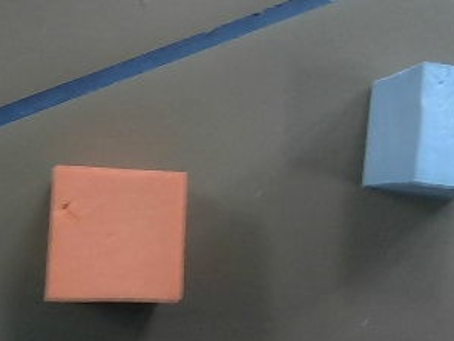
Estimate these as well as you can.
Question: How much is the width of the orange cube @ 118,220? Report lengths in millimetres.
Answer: 62 millimetres

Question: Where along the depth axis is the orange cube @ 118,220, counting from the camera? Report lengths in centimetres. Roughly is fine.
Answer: 33 centimetres

